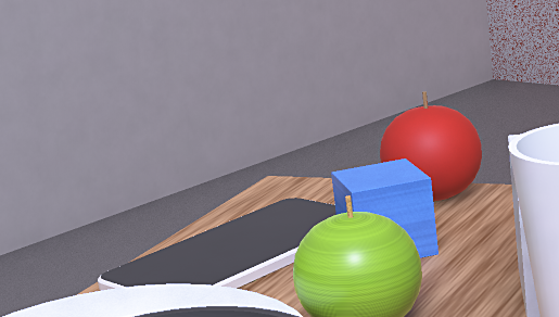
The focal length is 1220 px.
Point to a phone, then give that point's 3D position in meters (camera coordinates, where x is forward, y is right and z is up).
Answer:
(228, 250), at (0.693, -0.029, -0.052)

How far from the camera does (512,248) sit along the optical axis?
0.663m

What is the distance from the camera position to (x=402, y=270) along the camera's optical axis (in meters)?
0.556

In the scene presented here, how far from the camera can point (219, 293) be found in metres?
0.606

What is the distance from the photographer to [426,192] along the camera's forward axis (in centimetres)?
65.7

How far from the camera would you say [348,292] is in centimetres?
55.0

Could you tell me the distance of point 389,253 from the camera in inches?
21.82

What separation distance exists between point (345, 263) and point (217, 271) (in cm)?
12.8

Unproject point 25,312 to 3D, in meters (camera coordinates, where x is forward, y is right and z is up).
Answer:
(0.613, -0.129, -0.078)

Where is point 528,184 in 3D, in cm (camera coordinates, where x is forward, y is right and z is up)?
(47.8, 9.7, -1.0)

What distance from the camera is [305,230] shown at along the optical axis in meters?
0.708

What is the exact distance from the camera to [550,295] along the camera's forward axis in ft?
1.609

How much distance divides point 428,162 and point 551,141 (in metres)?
0.213
